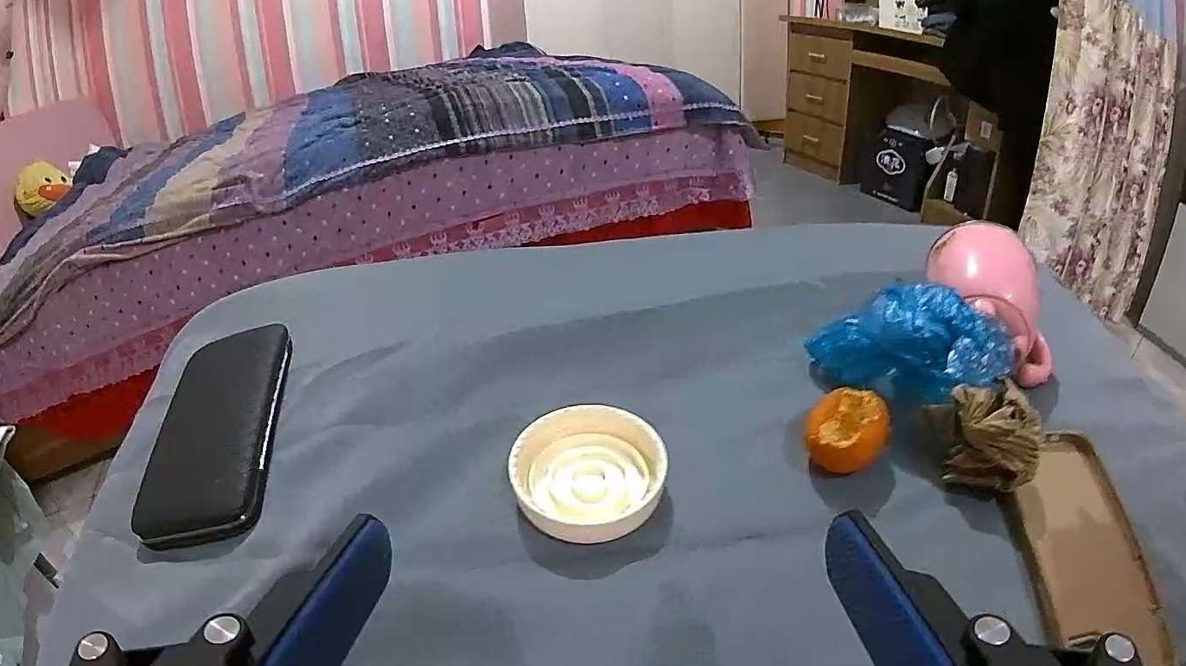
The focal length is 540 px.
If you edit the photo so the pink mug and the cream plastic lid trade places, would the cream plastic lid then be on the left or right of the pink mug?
Right.

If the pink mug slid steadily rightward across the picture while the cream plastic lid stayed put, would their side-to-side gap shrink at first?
No.

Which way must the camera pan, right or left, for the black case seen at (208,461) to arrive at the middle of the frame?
Left.

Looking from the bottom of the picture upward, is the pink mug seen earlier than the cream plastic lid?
No.

